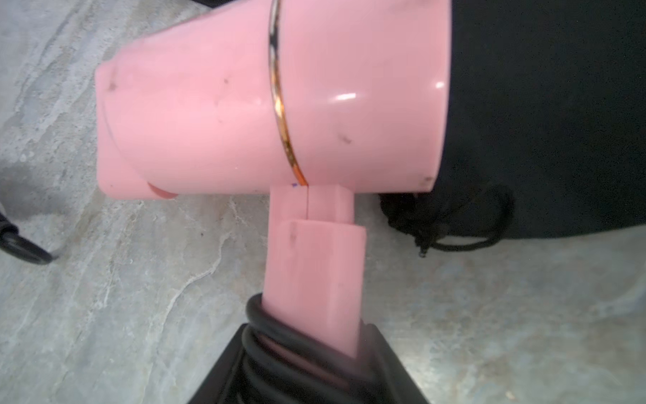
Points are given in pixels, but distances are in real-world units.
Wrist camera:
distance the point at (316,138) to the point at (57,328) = 21 centimetres.
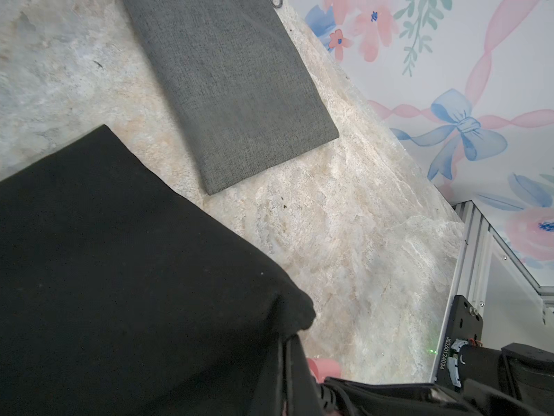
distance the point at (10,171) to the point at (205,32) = 22 centimetres.
